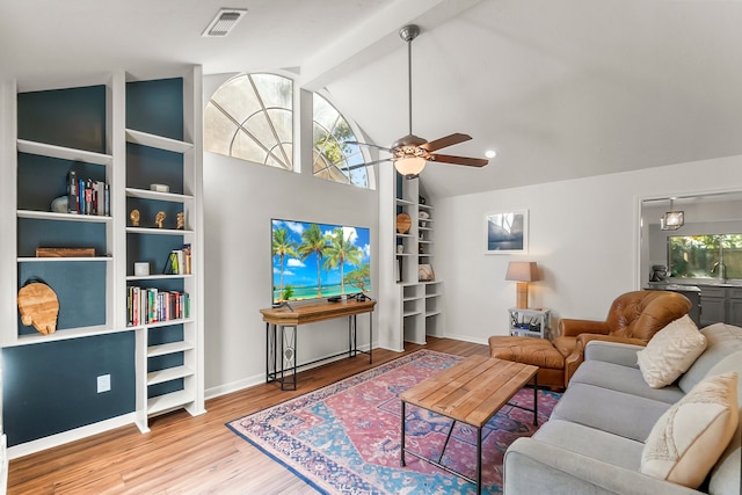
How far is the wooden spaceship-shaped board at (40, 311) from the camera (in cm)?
233.0
